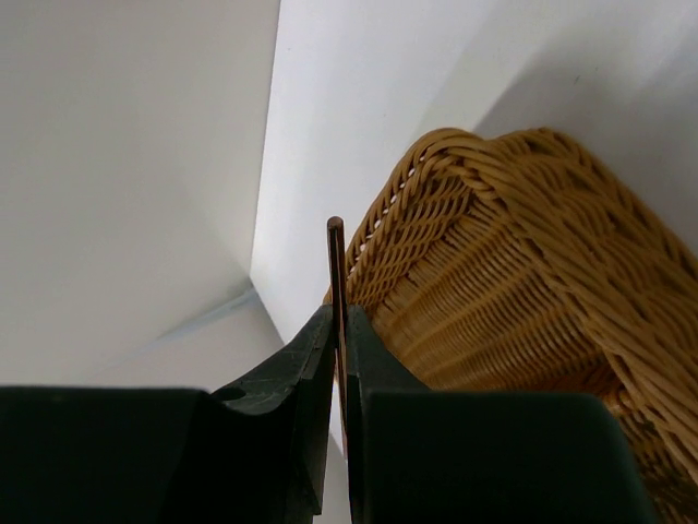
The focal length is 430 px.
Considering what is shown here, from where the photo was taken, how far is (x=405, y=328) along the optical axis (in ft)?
1.174

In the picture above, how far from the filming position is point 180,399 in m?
0.033

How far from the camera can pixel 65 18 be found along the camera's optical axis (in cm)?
28.8

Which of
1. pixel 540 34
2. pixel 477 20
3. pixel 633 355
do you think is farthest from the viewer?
pixel 477 20

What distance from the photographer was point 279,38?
0.380m

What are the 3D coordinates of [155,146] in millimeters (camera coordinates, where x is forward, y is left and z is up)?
(426, 204, 112)

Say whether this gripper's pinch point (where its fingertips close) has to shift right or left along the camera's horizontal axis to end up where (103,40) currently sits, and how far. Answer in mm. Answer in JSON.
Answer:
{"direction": "left", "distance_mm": 183}

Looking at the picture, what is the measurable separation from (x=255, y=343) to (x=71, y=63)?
2.032 feet

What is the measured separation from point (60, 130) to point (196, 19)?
148mm

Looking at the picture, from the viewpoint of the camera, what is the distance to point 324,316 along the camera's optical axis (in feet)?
0.414

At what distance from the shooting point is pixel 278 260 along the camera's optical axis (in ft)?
2.046

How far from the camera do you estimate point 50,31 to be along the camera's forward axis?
289 mm

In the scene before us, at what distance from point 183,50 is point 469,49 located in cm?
25.4

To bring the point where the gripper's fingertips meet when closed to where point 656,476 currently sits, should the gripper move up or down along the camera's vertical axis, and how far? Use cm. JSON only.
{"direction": "down", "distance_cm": 8.1}

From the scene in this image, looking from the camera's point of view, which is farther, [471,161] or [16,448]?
[471,161]

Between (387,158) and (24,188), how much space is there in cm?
33.2

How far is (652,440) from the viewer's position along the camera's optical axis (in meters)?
0.188

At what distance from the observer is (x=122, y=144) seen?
0.403 m

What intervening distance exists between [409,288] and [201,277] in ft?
1.659

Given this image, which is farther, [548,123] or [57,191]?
[57,191]

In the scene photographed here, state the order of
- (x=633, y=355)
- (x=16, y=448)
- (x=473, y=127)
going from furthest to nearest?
(x=473, y=127)
(x=633, y=355)
(x=16, y=448)

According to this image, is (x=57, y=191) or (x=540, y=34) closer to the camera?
(x=540, y=34)

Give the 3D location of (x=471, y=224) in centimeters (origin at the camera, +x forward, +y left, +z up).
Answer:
(24.5, -6.5, 2.0)

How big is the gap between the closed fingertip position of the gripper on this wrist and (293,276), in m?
0.446

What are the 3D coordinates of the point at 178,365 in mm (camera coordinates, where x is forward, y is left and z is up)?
(801, 339, -200)

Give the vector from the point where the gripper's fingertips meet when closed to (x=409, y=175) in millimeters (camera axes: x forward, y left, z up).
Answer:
(45, -29, 57)

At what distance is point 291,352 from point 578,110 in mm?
159
